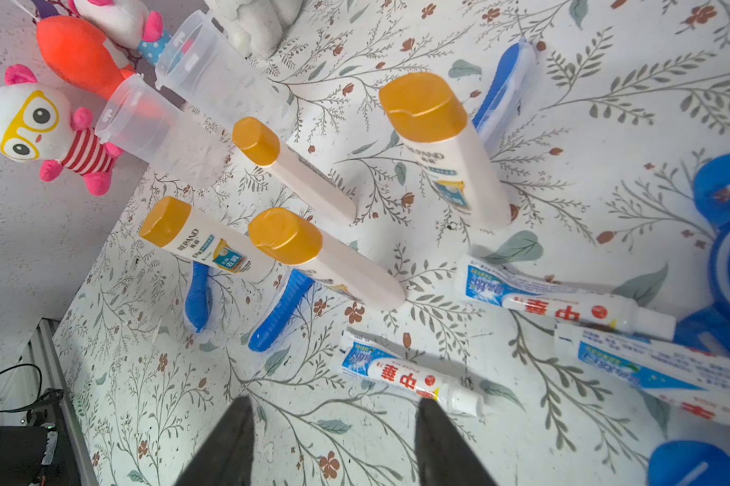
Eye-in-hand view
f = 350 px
side-to-side offset of the small white toothpaste tube at (413, 381) from fingertips
Reply in plain English.
Seen from the wrist camera, the small white toothpaste tube at (413, 381) is offset from the fingertips by 46mm right.

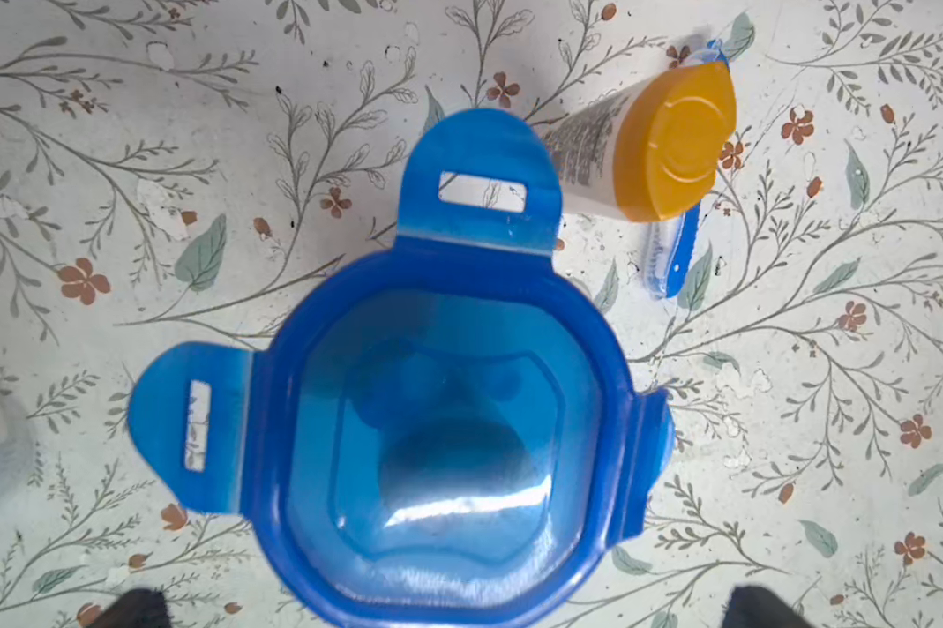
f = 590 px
side-to-side offset of the blue lid at (435, 440) from fingertips
Reply in plain English.
Seen from the wrist camera, the blue lid at (435, 440) is offset from the fingertips by 5mm left.

